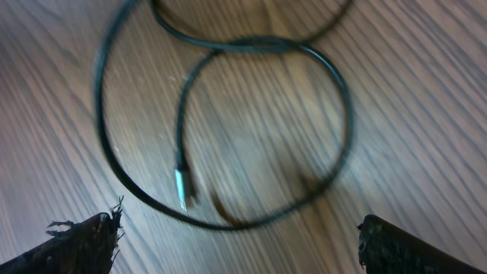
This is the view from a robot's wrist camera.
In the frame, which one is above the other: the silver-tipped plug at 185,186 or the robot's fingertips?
The silver-tipped plug at 185,186 appears above the robot's fingertips in the frame.
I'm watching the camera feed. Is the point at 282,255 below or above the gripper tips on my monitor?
The point at 282,255 appears below the gripper tips in the photo.
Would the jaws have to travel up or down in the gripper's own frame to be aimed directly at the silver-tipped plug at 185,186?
You'd move down.
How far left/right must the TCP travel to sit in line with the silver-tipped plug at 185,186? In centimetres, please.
About 4.2cm left, I think.
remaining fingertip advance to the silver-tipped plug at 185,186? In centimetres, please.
Looks like 7.9cm.
